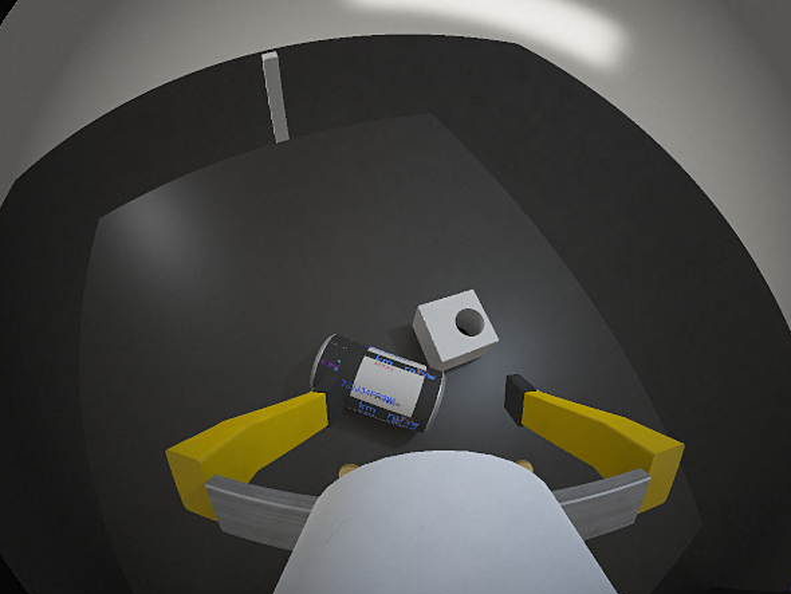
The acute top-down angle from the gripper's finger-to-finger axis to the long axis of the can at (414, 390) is 17°.
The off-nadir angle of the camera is 28°.
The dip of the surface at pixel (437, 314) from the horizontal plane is 0°.
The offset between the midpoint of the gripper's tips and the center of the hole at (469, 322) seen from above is 12 cm.
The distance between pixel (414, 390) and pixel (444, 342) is 6 cm.
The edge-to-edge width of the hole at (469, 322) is 3 cm.
